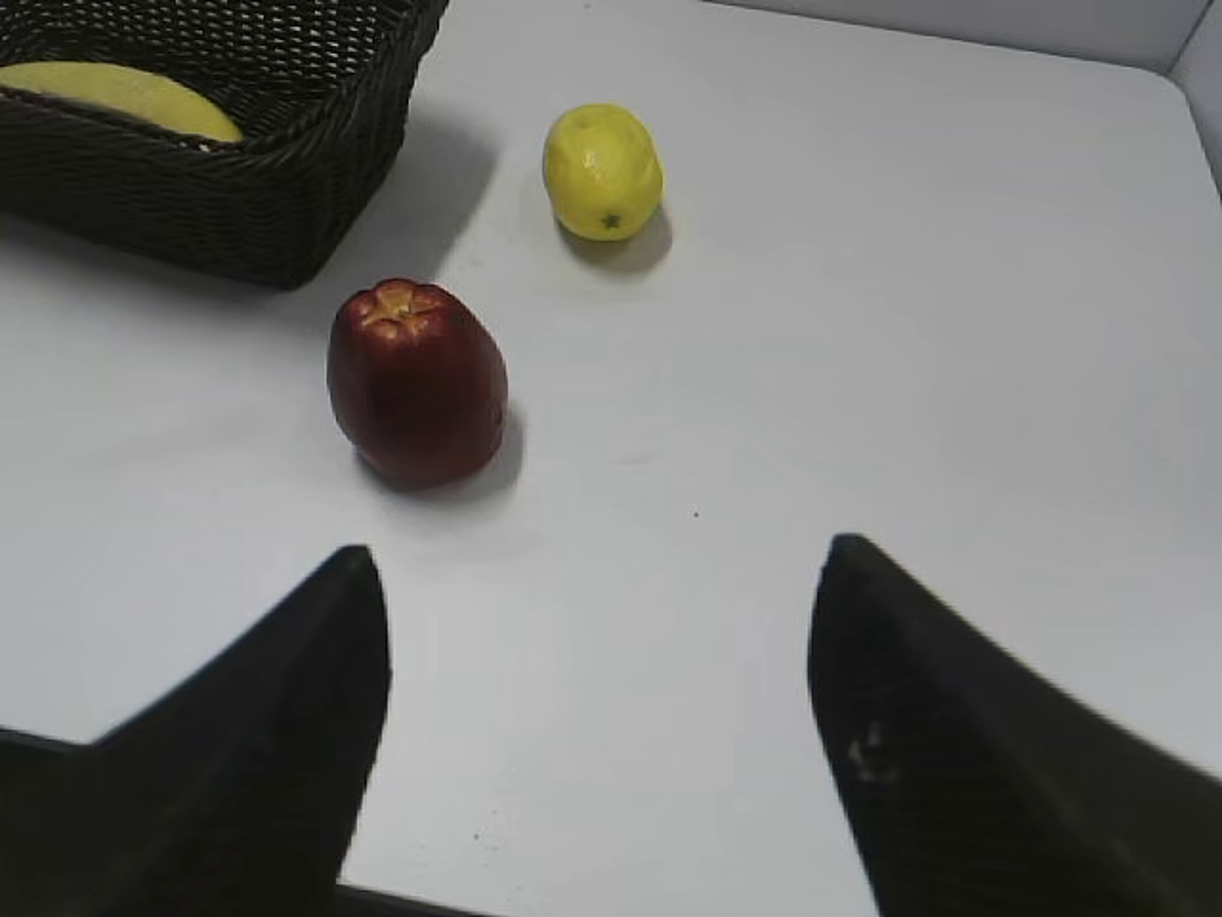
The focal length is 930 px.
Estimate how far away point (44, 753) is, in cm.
35.4
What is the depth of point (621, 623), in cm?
37.5
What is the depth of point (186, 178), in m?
0.41
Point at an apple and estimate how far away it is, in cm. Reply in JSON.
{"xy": [417, 383], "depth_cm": 36.7}
